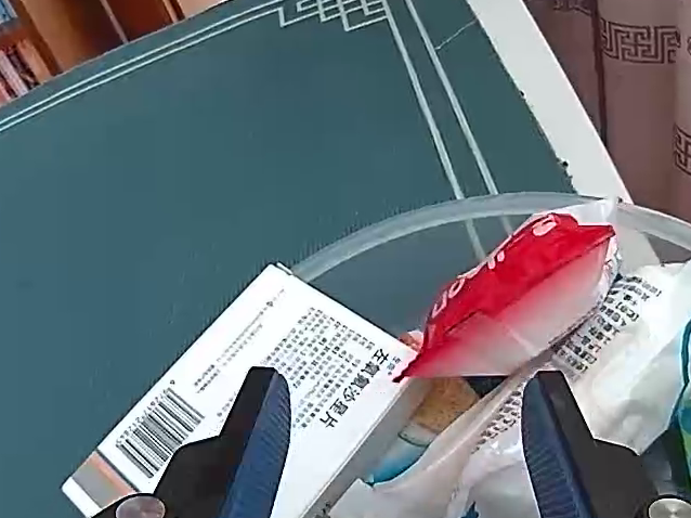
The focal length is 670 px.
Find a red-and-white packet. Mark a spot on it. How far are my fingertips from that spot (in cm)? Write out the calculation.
Where the fingertips would meet: pixel (407, 394), depth ~ 12.9 cm
Red-and-white packet: pixel (524, 294), depth ~ 16.2 cm
Ahead = object depth - fingertip depth = 16.2 - 12.9 = 3.3 cm
Right of the fingertips ~ 2.9 cm
Down from the fingertips ~ -1.6 cm
Total distance = sqrt(ahead**2 + right**2 + down**2) = sqrt(3.3**2 + 2.9**2 + (-1.6)**2) = 4.7 cm
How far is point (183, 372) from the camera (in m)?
0.191
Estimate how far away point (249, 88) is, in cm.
38.5
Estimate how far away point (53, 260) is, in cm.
33.1
